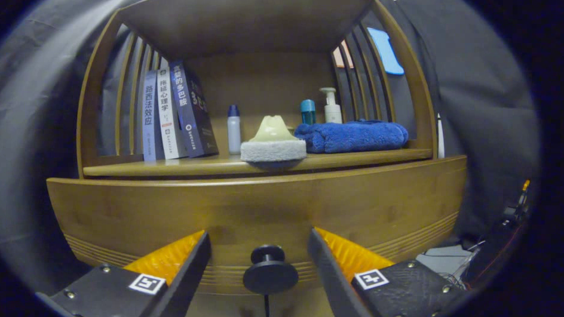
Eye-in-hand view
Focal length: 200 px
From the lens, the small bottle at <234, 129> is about 45.0 cm away.
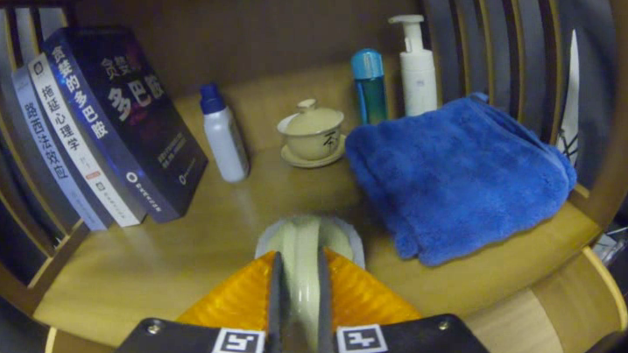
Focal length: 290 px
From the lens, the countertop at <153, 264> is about 23.3 cm away.
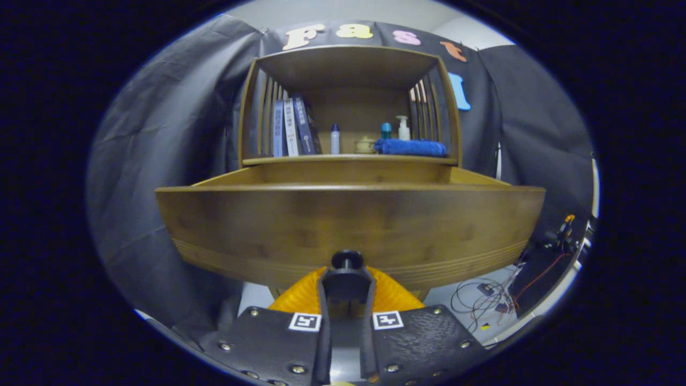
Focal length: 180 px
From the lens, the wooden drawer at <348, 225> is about 14.0 cm away.
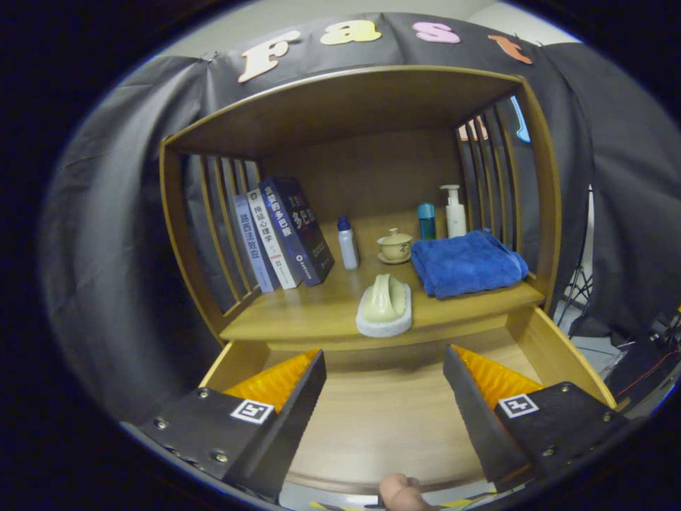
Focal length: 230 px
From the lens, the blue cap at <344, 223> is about 51.9 cm away.
